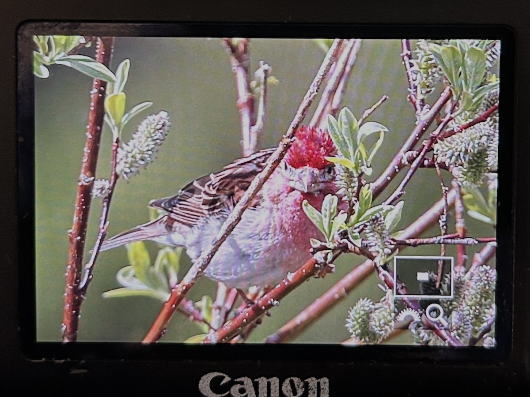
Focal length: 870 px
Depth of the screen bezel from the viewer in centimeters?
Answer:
~12 centimeters
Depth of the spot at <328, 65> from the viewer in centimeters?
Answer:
~12 centimeters
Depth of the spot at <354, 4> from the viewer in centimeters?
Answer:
~12 centimeters
